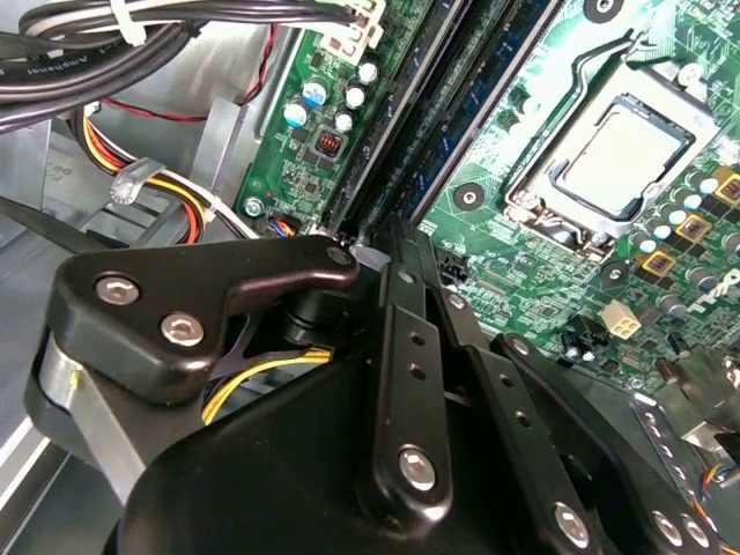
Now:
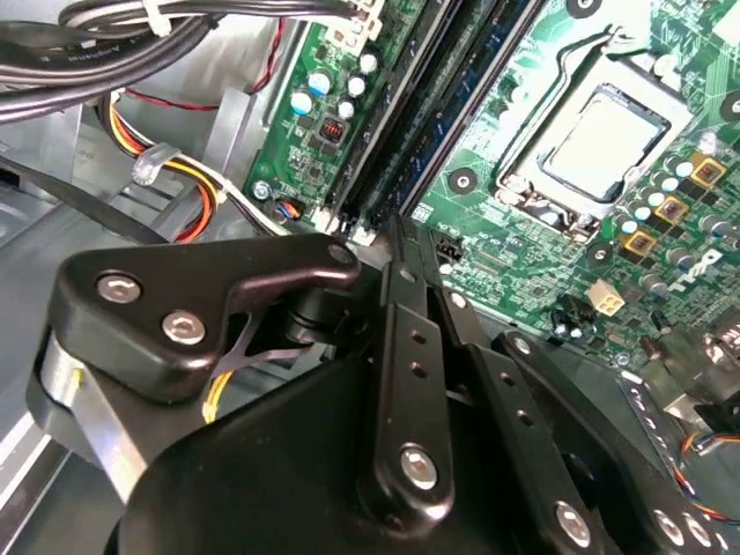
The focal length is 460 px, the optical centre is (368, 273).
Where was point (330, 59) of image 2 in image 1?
[326, 67]
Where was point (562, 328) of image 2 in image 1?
[574, 352]
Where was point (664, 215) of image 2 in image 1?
[685, 234]
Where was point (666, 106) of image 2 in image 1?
[690, 119]
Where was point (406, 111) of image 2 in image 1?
[409, 123]
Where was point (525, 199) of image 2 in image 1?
[536, 216]
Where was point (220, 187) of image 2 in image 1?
[208, 205]
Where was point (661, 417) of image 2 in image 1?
[678, 445]
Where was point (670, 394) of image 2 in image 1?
[688, 421]
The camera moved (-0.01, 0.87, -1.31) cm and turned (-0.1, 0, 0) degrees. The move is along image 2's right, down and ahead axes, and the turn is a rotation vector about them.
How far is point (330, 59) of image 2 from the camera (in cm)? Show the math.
In image 1: (326, 67)
Lens distortion: small
Without the rotation = (326, 67) rotated by (0.1, 0, 0) degrees = (326, 66)
Shift in y = 66 - 59 = 7 px, too small to triangulate
Depth by eye ~ 16.3 cm
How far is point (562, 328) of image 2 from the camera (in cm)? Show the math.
In image 1: (574, 352)
Lens distortion: small
Without the rotation = (574, 352) rotated by (0.1, 0, 0) degrees = (574, 351)
Shift in y = 351 - 328 = 23 px
Pixels from centre = 351 - 273 = 78 px
Depth = (focal length * move down - pixels from centre * move ahead) / shift = (460 * 0.87 - 78 * (-1.31)) / 23 = (400.2 - (-102.18)) / 23 = 502.38 / 23 = 21.8 cm
